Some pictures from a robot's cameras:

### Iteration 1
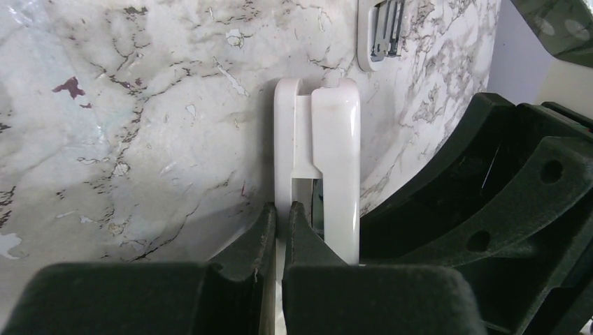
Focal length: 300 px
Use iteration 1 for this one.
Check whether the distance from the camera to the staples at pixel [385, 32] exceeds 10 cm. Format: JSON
{"answer": true}
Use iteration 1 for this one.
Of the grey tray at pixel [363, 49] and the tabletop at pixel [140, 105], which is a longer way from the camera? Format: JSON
{"answer": "grey tray"}

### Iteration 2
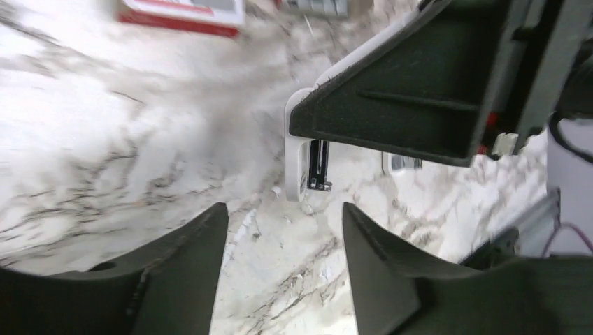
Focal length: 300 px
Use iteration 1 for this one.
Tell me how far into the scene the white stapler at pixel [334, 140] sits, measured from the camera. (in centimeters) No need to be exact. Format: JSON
{"answer_cm": 13}
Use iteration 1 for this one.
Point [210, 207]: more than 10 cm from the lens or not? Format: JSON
{"answer": true}

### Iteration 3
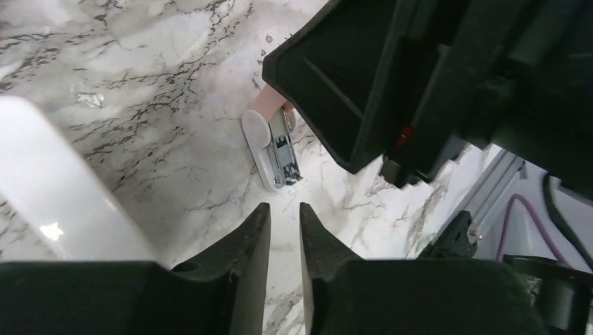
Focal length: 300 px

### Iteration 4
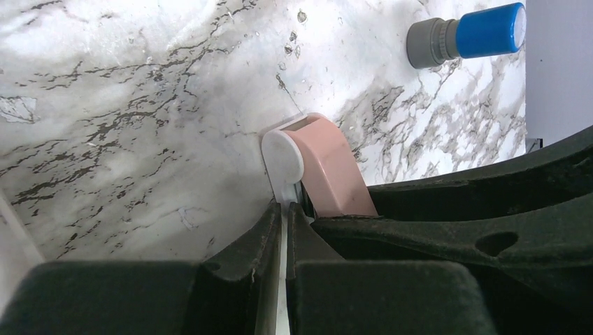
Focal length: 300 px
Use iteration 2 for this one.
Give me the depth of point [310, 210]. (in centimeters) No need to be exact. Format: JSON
{"answer_cm": 25}
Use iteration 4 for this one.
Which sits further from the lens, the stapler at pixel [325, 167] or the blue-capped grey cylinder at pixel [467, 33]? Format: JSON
{"answer": "blue-capped grey cylinder"}
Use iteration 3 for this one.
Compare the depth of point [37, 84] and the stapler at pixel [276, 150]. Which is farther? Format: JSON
{"answer": "stapler at pixel [276, 150]"}
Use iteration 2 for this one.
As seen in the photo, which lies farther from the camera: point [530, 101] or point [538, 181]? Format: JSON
{"answer": "point [538, 181]"}
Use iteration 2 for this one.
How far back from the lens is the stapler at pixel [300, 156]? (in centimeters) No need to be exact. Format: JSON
{"answer_cm": 16}
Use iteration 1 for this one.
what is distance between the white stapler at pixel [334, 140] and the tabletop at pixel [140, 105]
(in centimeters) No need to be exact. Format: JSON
{"answer_cm": 8}
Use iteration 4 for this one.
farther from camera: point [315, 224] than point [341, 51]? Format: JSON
{"answer": false}
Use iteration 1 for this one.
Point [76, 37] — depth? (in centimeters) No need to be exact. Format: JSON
{"answer_cm": 8}
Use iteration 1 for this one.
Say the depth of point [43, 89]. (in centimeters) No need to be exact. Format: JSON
{"answer_cm": 8}
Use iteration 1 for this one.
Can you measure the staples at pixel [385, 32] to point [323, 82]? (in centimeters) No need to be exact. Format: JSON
{"answer_cm": 5}
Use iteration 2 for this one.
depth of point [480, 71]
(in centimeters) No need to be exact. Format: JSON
{"answer_cm": 11}
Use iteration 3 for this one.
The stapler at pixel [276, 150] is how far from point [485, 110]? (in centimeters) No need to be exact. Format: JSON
{"answer_cm": 13}
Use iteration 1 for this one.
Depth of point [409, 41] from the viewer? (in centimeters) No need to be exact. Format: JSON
{"answer_cm": 25}
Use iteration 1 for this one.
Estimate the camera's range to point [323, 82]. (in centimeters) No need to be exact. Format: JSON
{"answer_cm": 17}
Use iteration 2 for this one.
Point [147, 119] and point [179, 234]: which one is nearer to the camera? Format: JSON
{"answer": "point [179, 234]"}
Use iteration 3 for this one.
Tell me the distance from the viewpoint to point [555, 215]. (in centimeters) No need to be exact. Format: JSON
{"answer_cm": 53}
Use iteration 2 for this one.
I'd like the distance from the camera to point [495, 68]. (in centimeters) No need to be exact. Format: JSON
{"answer_cm": 11}
